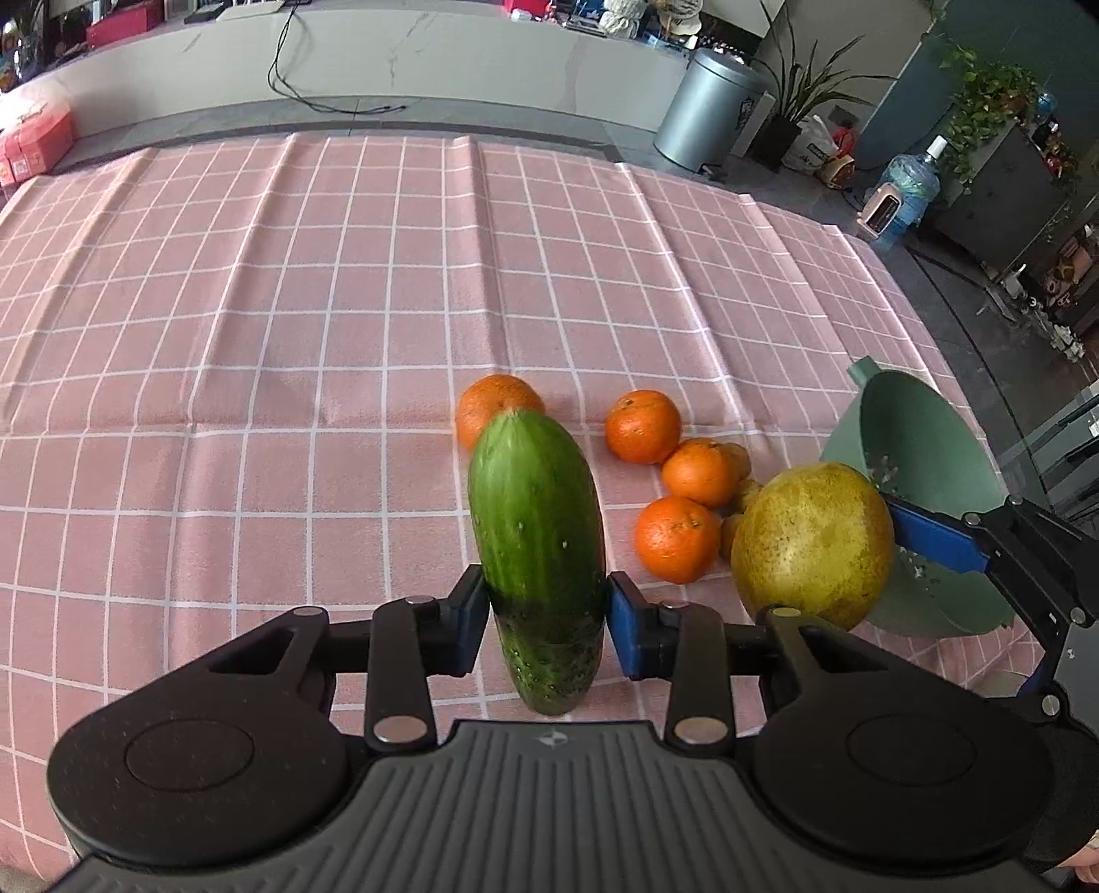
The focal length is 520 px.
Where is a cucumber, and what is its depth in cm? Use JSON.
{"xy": [532, 488], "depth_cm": 11.7}
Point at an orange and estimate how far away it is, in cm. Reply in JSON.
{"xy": [677, 534], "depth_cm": 24.8}
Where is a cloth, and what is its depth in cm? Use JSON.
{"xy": [246, 336], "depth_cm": 27.0}
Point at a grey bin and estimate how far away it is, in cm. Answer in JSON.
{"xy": [719, 91], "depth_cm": 117.3}
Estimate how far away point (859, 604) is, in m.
0.161
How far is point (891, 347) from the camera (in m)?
0.481
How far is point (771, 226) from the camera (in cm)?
51.2
